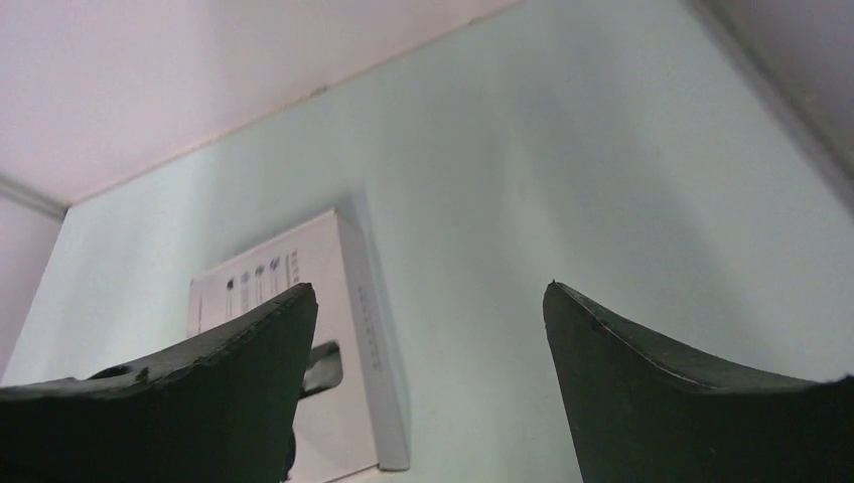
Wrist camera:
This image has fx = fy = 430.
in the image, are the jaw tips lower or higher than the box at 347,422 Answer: higher
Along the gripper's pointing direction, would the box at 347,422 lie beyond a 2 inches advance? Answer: no
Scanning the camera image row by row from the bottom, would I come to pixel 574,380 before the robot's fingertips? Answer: yes
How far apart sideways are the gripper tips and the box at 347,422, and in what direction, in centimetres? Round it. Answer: 7 left
